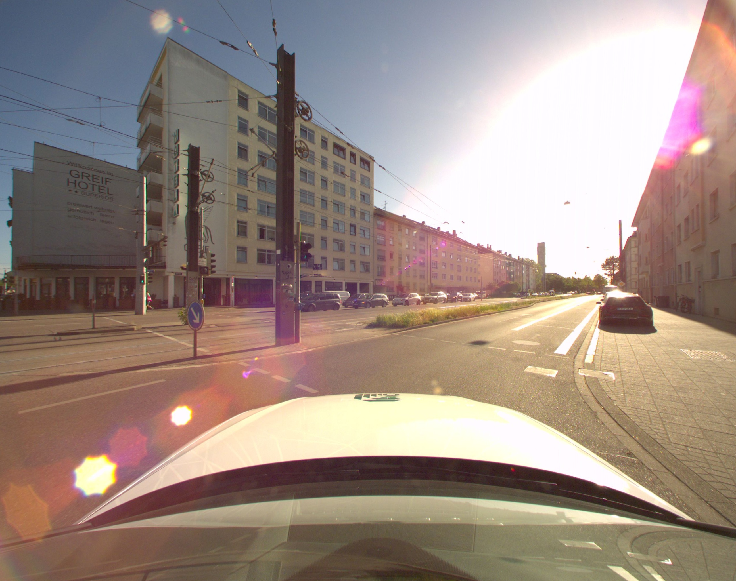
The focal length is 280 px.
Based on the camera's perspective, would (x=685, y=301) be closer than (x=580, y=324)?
No

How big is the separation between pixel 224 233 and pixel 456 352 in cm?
2916

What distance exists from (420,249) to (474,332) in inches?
2003

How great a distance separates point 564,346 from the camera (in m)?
7.71

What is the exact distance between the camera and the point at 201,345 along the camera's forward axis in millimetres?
7604

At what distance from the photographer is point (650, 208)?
36.7 m

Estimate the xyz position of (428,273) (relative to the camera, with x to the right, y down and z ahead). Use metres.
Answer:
(12.38, -3.39, 61.76)

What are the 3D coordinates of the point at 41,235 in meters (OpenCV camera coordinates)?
(-32.35, -5.16, 26.84)

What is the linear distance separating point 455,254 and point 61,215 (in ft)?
229

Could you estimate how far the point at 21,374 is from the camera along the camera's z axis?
187 inches

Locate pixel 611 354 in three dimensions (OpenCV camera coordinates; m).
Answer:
(5.77, 1.56, 6.67)

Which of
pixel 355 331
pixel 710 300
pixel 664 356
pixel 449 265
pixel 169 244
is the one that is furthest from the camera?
pixel 449 265

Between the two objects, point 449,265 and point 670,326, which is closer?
point 670,326

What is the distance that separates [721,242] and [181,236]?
37.4m

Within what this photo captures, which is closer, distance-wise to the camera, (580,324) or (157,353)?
(157,353)

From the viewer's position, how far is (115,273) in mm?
27224

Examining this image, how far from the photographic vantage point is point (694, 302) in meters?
17.5

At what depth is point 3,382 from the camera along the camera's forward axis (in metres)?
4.33

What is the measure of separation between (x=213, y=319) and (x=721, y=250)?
1026 inches

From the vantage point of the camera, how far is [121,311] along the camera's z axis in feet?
70.5

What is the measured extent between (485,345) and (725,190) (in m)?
15.6

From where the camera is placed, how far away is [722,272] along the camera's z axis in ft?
43.8

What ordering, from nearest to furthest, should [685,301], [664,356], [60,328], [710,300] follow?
1. [664,356]
2. [60,328]
3. [710,300]
4. [685,301]
